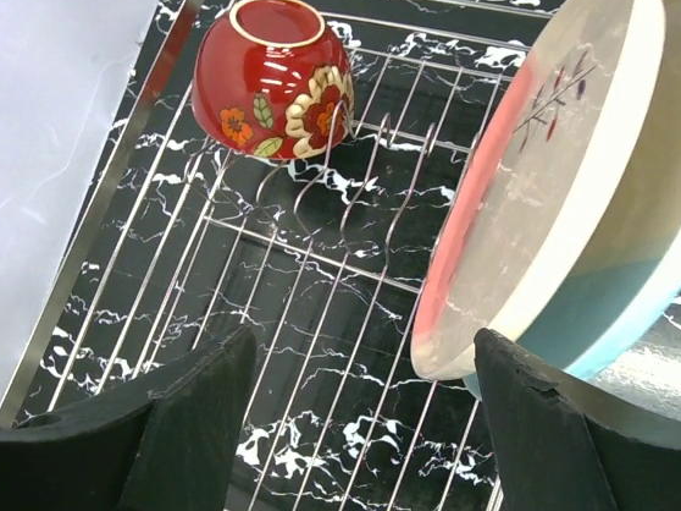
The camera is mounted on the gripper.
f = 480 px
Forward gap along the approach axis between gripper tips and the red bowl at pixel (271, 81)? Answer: ~19.4 centimeters
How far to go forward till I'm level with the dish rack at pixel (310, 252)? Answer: ~18.2 centimeters
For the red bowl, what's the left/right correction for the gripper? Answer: left: 6.0 centimeters
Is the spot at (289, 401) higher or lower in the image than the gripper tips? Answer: lower
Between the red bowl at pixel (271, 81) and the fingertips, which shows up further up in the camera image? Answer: the red bowl at pixel (271, 81)
